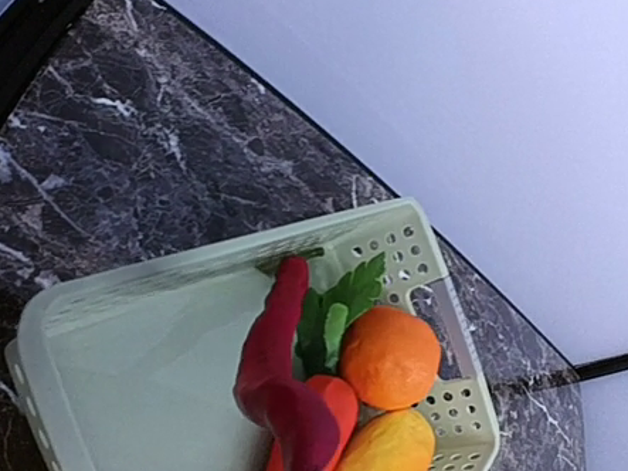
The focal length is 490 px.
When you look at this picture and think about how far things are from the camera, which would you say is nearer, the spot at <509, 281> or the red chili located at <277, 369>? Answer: the red chili located at <277, 369>
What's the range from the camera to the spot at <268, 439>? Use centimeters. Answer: 28.1 cm
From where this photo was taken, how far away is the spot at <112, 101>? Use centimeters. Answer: 28.0 cm
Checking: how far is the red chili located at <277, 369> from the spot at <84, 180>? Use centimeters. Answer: 17.6 cm
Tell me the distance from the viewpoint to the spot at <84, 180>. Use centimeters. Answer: 24.9 cm
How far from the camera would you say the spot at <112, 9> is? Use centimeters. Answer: 30.1 cm
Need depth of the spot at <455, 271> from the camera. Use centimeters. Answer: 57.2 cm
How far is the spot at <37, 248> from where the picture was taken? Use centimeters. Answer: 21.6 cm
